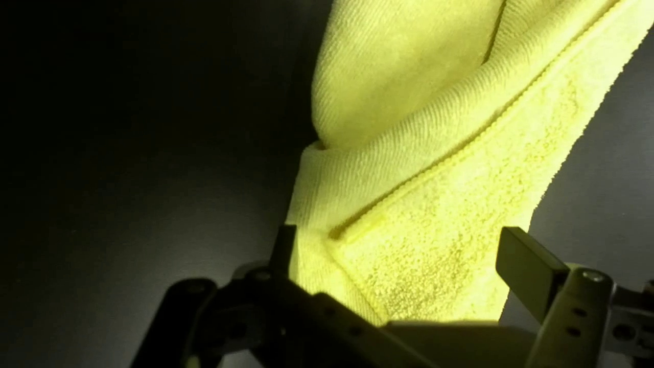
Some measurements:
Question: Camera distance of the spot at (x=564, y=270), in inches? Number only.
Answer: 4.9

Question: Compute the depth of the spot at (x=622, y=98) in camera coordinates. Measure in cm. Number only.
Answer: 21.3

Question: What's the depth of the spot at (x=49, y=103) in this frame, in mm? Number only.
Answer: 178

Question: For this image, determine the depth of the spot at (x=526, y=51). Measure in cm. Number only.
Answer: 16.2

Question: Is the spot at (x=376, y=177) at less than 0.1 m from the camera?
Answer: no

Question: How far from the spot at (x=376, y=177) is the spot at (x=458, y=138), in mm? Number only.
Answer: 40

